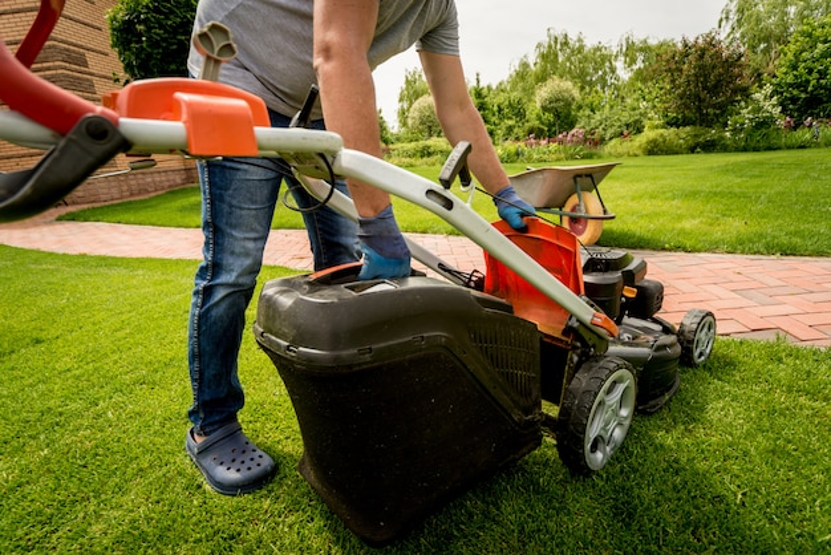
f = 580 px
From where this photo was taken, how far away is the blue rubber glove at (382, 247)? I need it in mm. approximately 1320 mm
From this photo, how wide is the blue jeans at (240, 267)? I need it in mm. approximately 436 mm
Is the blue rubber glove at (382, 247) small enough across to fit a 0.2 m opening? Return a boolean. true
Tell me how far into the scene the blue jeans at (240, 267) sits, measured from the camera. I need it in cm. approximately 164 cm
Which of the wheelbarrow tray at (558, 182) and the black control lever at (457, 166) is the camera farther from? the wheelbarrow tray
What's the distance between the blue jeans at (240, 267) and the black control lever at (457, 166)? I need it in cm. approximately 74 cm
